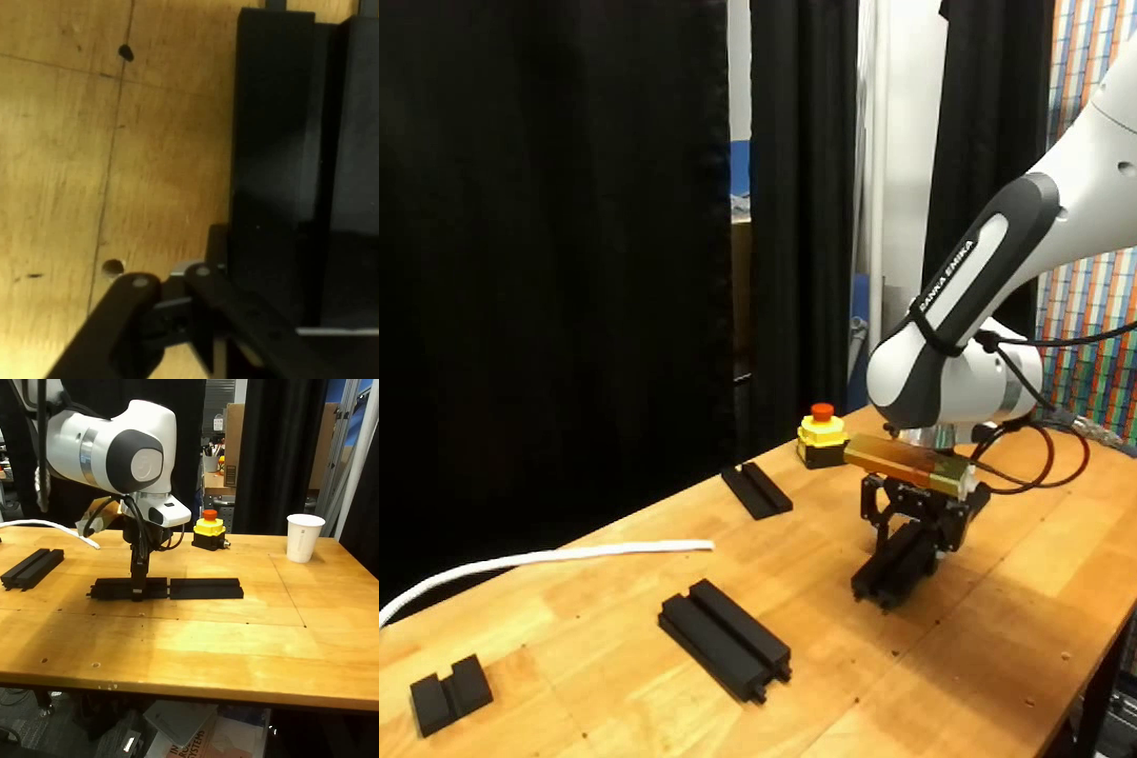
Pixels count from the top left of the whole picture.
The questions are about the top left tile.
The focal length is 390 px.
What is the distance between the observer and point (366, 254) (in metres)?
0.14

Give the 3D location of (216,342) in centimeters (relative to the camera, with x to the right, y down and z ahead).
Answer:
(0.7, 4.0, 10.1)

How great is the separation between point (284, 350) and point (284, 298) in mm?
72

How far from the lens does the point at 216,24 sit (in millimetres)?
151

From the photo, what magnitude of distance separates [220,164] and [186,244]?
0.123 ft

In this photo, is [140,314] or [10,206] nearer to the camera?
[140,314]

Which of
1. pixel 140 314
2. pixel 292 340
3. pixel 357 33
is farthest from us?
pixel 357 33

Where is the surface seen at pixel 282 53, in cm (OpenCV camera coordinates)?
(3.1, -4.6, 12.8)

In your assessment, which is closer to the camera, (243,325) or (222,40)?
(243,325)

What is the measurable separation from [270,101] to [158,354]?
0.09 metres

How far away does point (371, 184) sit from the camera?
0.446 ft

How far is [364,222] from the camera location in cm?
13.9

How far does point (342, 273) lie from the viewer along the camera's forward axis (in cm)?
14.4

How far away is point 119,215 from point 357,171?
3.85 inches

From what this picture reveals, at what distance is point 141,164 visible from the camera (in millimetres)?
164

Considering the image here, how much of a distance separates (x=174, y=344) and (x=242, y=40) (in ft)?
0.33

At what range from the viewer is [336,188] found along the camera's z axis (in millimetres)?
137

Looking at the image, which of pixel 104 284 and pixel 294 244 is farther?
pixel 104 284

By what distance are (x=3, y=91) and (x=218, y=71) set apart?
0.09 metres

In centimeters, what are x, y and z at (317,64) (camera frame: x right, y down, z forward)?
(4.7, -4.6, 13.8)

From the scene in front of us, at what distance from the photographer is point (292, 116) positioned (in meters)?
0.13

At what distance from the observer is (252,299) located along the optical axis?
0.321 feet

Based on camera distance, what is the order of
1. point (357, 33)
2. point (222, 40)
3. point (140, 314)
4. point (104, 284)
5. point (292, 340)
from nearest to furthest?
point (292, 340), point (140, 314), point (357, 33), point (222, 40), point (104, 284)
